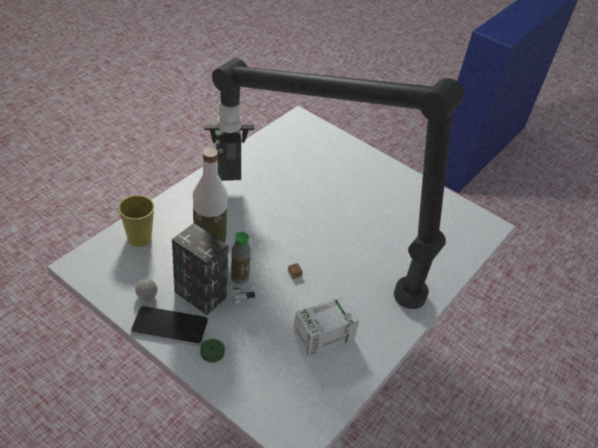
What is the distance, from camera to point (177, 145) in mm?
2861

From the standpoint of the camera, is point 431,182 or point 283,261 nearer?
point 431,182

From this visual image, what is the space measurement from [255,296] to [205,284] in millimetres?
139

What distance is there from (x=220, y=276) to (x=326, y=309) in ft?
0.772

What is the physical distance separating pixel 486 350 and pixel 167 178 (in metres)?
1.392

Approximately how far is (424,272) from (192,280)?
502mm

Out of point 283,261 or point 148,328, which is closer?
point 148,328

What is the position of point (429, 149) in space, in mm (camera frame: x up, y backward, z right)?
(140, -1255, 245)

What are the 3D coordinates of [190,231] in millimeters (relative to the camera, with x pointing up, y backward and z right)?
(-15, -1390, -225)

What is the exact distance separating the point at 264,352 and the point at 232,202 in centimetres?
46.1

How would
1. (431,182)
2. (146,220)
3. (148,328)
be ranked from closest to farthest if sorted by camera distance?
(431,182) → (148,328) → (146,220)

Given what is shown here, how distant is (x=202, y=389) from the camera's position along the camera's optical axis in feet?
4.355

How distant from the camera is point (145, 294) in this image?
4.712ft

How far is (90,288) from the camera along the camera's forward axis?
1.476 meters

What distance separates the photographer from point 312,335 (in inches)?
53.60

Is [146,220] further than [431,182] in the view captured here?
Yes

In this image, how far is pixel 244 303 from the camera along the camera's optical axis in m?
1.488

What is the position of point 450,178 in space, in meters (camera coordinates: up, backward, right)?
(0.193, -2.800, 0.635)

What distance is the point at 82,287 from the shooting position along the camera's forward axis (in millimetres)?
1475

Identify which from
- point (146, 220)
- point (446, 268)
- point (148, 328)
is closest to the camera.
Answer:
point (148, 328)

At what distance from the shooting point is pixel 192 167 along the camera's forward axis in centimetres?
276.8

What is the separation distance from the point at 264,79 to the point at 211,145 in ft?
4.941

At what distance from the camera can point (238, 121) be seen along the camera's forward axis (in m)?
1.570
